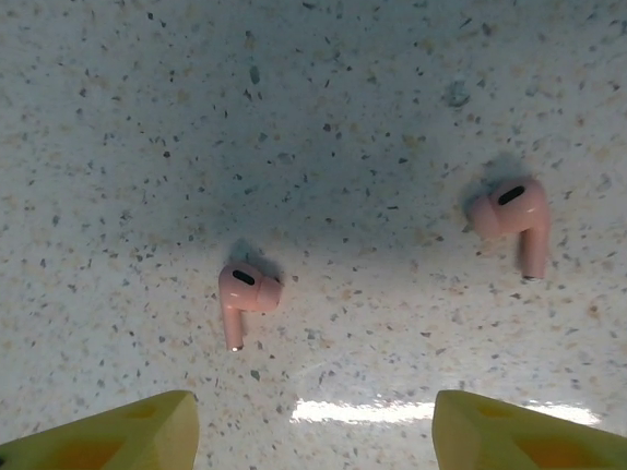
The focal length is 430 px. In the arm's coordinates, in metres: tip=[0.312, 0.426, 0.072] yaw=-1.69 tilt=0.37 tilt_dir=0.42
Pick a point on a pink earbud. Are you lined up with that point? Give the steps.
Pink earbud: at (247, 290)
Spot straight below the gripper: (346, 331)
Offset right in the image ≈ -0.031 m
Offset up in the image ≈ 0.016 m
Image right, in the arm's axes = (cos(yaw), sin(yaw)) = (cos(-1.69), sin(-1.69)) = (-0.119, -0.993)
Image up, in the arm's axes = (-sin(yaw), cos(yaw)) = (0.993, -0.119)
Move = offset right × image right + offset up × image up = -0.031 × (-0.119, -0.993) + 0.016 × (0.993, -0.119) = (0.020, 0.029) m
New position = tip + move = (0.312, 0.426) + (0.020, 0.029) = (0.332, 0.455) m
Distance to move = √(0.020² + 0.029²) = 0.035 m
Lined up (within 0.02 m)? 0.035 ≥ 0.02, so no
